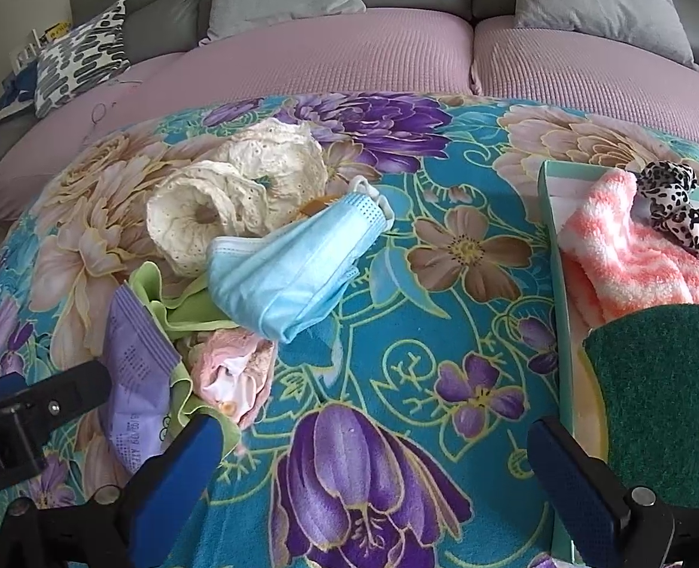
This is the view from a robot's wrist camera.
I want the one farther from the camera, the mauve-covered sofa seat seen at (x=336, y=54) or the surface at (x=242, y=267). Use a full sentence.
Comparing the surface at (x=242, y=267) and the mauve-covered sofa seat seen at (x=336, y=54), the more distant object is the mauve-covered sofa seat seen at (x=336, y=54).

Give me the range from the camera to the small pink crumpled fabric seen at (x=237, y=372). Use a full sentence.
The depth at the small pink crumpled fabric seen at (x=237, y=372) is 0.167 m.

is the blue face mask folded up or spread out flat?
folded up

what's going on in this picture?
a gripper is over a flowery blue cloth with a face mask, some crumpled fabric and a box of soft items on it, with a pinkish sofa behind.

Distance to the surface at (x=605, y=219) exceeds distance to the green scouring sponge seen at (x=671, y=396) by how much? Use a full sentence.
The depth gap between the green scouring sponge seen at (x=671, y=396) and the farther surface at (x=605, y=219) is 0.044 m.

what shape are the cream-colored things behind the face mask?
they're roughly ring-shaped, with a hole in the middle.

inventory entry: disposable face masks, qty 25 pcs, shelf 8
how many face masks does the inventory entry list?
25 pcs

